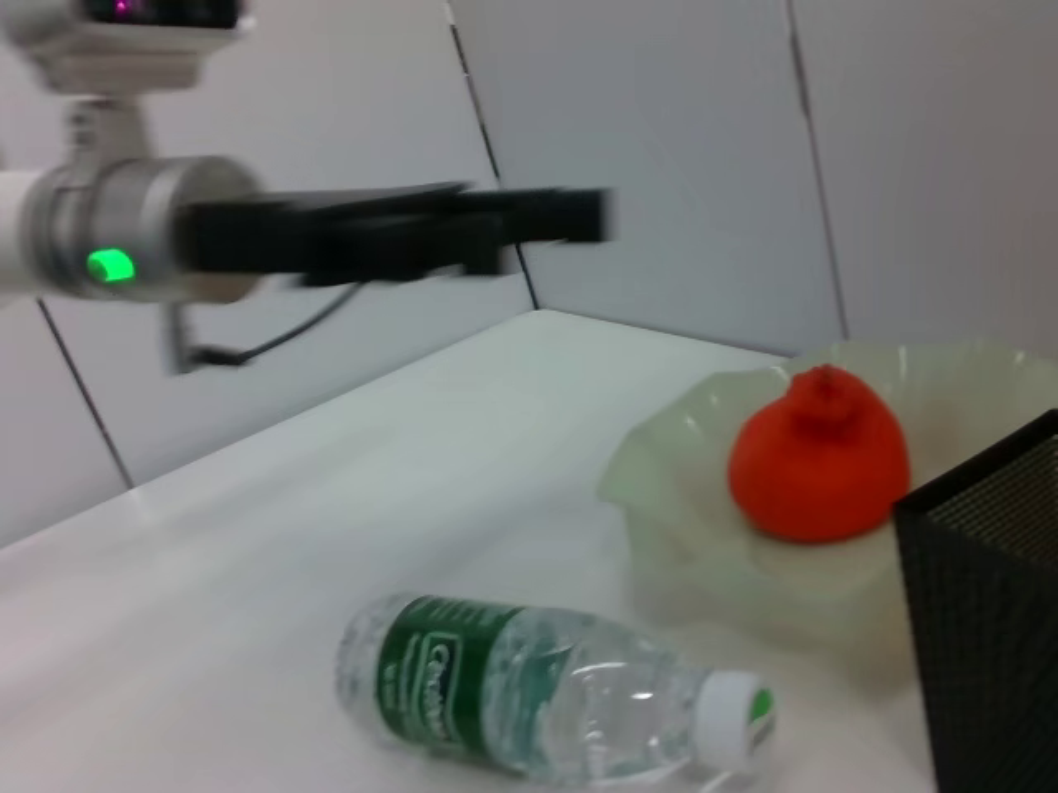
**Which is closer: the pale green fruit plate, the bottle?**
bottle

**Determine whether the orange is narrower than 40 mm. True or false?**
false

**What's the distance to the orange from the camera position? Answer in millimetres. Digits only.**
465

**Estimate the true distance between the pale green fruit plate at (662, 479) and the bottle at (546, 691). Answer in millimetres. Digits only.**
183

